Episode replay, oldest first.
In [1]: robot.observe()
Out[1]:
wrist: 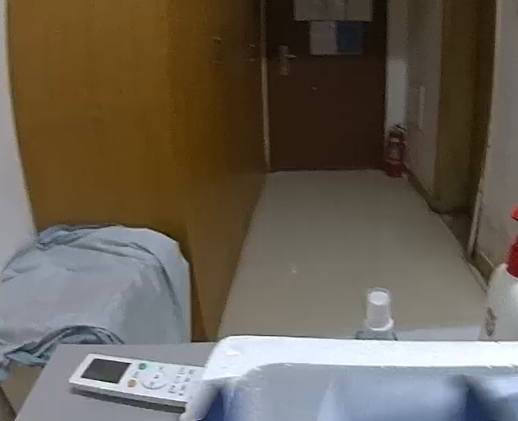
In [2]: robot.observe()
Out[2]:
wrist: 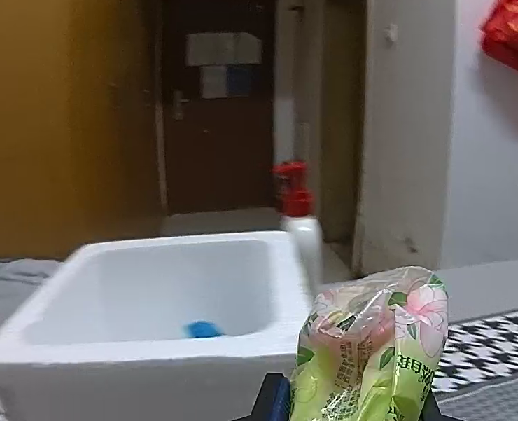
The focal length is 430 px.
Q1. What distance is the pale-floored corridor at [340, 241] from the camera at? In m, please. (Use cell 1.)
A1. about 2.46m

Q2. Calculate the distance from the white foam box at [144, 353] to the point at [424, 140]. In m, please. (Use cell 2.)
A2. about 1.57m

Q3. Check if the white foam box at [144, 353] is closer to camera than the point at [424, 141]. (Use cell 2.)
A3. yes

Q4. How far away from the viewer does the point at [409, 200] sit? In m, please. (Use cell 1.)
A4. about 3.01m

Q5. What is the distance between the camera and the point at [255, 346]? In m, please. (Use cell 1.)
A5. about 0.20m

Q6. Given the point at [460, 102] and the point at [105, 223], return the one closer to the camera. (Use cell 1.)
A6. the point at [105, 223]

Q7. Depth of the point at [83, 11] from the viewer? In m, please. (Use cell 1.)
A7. about 1.15m

